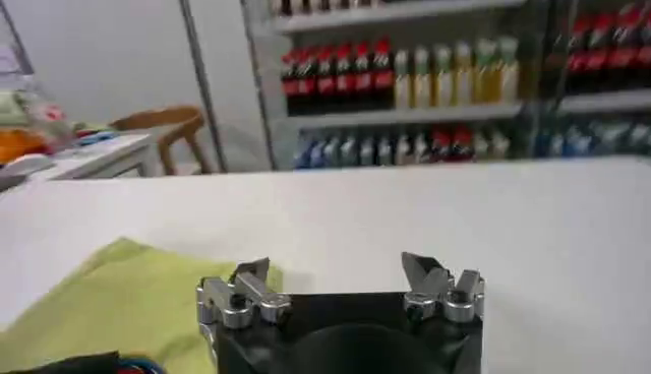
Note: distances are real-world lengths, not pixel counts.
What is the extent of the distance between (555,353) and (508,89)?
113.8cm

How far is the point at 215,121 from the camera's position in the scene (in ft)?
6.78

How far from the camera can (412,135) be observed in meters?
1.45

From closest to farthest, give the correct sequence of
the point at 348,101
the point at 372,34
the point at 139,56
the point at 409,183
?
the point at 409,183 < the point at 348,101 < the point at 372,34 < the point at 139,56

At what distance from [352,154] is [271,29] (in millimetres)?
555

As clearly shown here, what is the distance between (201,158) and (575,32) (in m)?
1.57

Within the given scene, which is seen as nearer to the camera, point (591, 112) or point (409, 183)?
point (409, 183)

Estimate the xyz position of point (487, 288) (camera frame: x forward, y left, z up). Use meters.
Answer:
(0.314, -0.149, -0.089)

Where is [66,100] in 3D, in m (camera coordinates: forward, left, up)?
(2.238, 1.766, 0.625)

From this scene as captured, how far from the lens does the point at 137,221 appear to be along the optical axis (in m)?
0.53

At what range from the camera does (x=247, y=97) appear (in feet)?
6.40

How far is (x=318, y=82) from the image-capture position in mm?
1287

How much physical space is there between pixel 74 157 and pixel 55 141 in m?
0.06

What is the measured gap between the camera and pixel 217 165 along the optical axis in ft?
7.14

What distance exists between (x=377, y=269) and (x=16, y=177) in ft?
3.02

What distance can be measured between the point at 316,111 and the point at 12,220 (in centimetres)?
98.5

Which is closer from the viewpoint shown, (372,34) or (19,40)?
(372,34)

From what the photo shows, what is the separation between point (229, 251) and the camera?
0.42 meters

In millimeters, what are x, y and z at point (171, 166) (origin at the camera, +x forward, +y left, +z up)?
(1425, 672, 115)

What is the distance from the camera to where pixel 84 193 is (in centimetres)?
67.2

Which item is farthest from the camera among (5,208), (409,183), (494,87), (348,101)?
(348,101)

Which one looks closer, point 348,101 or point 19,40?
point 348,101

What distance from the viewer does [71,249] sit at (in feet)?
1.55
